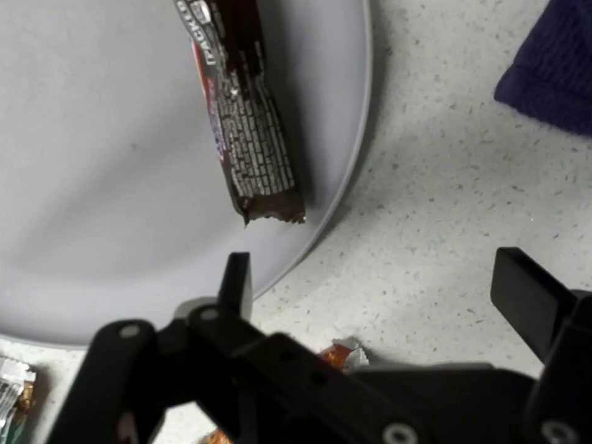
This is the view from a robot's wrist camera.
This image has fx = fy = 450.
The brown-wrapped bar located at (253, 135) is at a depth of 17.0 centimeters.
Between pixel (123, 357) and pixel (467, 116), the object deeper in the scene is pixel (467, 116).
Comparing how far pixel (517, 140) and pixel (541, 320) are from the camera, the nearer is pixel (541, 320).
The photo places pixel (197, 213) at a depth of 21.4 centimeters.
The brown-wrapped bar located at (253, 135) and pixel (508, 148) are 12.0 centimeters apart.
